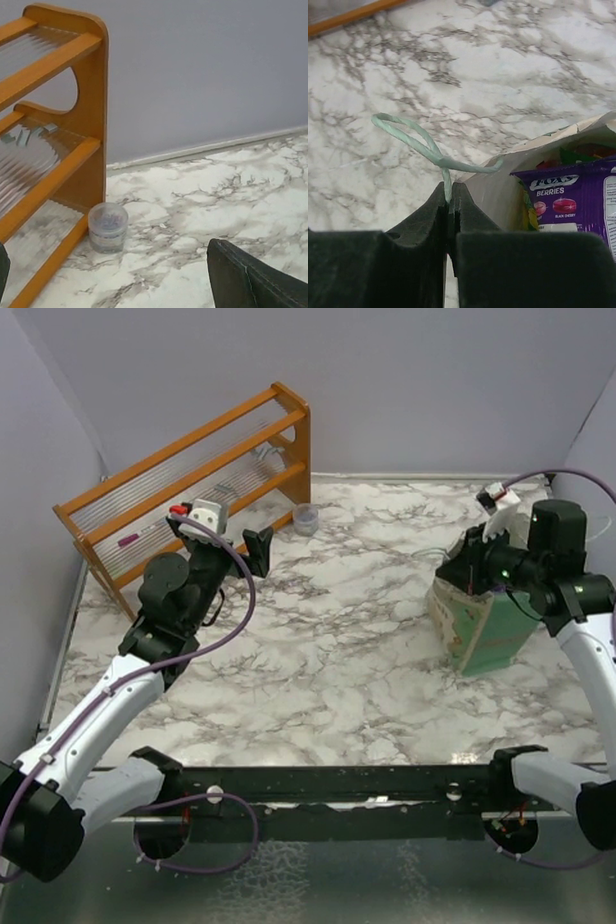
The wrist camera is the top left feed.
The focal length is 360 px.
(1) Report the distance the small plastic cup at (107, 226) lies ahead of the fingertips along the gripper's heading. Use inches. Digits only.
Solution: 9
